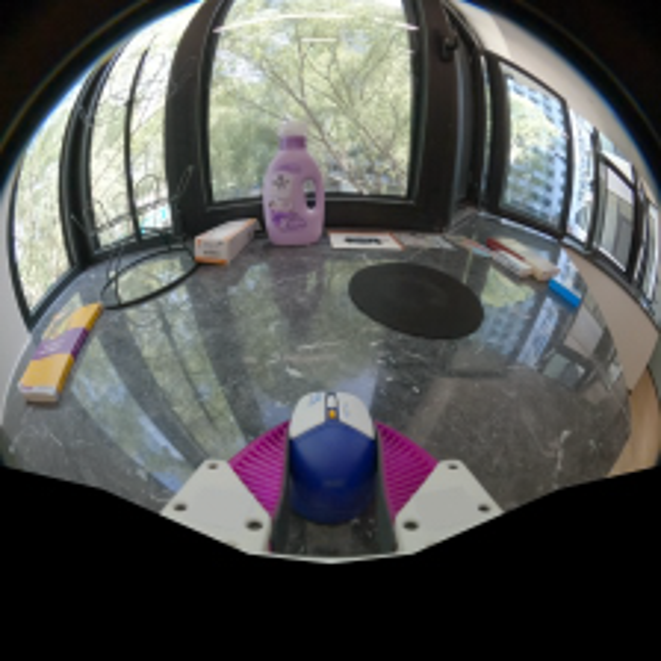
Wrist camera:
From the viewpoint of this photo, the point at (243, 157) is 52.6 centimeters away.
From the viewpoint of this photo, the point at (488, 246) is 62.1 centimeters away.
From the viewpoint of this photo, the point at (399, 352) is 27.9 centimeters away.
